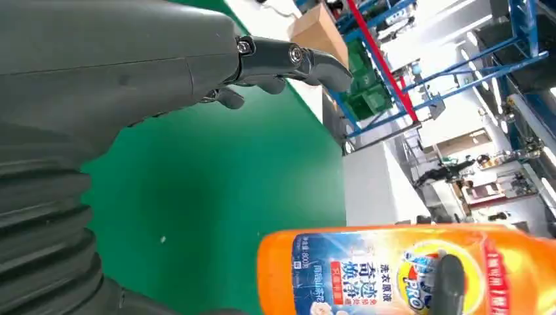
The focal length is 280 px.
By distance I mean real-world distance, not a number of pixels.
For the log: distance between the spot at (326,222) and the spot at (107,266)?
Answer: Estimated: 54.9 cm.
The spot at (326,222) — depth?
Answer: The camera is 75.0 cm from the spot at (326,222).
Please report the distance between the lens and the spot at (107,266).
Answer: Estimated at 29.6 cm.
